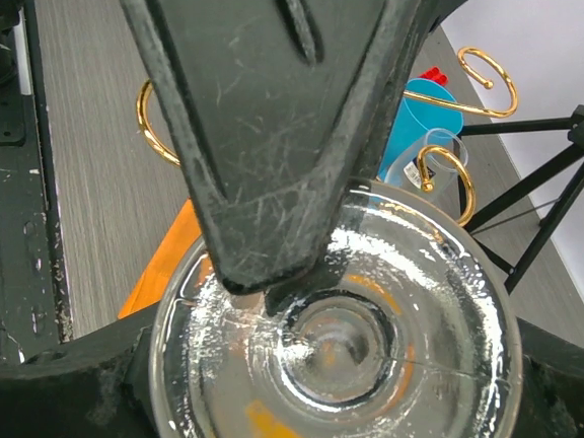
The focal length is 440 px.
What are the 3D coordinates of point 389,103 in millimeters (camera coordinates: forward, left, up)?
(79, -18, 21)

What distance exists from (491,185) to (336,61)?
2.387 ft

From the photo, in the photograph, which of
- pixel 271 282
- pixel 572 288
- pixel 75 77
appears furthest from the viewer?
pixel 572 288

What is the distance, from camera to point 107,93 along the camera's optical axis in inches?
22.64

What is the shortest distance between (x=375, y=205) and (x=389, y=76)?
0.021 meters

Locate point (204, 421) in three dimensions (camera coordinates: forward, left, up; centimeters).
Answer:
(7.2, 1.4, -3.3)

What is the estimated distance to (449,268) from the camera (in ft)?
0.236

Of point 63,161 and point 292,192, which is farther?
point 63,161

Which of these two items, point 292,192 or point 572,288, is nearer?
point 292,192

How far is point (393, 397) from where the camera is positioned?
65 mm

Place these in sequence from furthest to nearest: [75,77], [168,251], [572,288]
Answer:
[572,288] → [75,77] → [168,251]

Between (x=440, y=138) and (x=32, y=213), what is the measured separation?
42.1 centimetres

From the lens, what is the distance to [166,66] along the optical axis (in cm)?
6.4

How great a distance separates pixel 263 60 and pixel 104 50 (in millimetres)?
619

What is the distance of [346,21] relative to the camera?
0.067m

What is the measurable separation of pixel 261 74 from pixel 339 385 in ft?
0.164

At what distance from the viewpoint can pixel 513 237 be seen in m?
0.673

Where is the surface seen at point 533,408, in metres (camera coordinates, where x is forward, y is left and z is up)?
(0.072, -0.043, -0.033)

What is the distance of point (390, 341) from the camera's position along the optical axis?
0.069m

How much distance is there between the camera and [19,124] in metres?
0.515

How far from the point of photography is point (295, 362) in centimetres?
7.1

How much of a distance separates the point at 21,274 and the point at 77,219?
7.5cm

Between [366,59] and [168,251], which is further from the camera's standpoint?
[168,251]
